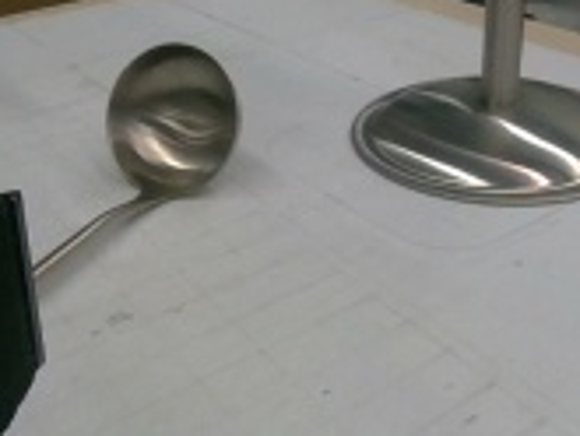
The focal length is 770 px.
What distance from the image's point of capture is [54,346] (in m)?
0.264

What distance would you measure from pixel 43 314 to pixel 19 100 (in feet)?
0.755

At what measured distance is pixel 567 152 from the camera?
1.116 feet

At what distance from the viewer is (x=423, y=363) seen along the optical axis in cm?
24.3

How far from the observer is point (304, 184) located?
35.1 centimetres

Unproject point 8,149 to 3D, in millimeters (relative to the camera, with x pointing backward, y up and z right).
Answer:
(-407, 36, -148)

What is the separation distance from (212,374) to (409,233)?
0.105m

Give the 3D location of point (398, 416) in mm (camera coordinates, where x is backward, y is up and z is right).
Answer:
(-224, -58, 32)

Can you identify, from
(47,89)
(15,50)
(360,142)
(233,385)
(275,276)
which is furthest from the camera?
(15,50)

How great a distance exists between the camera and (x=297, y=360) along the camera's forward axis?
0.816ft

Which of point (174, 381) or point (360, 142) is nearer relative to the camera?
point (174, 381)

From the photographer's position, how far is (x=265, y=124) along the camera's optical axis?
41.1 cm

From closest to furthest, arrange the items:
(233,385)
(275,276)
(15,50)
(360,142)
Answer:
(233,385)
(275,276)
(360,142)
(15,50)

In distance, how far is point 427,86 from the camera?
430 millimetres

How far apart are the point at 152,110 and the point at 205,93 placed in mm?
27

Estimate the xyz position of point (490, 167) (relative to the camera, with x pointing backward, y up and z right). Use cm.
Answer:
(-33.7, 2.3, 8.9)

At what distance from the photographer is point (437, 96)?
0.406m

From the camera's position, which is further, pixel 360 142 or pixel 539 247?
pixel 360 142

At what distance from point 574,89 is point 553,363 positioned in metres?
0.215

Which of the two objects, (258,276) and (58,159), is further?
(58,159)

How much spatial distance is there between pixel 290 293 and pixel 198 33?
331 millimetres

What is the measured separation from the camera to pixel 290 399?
0.770ft
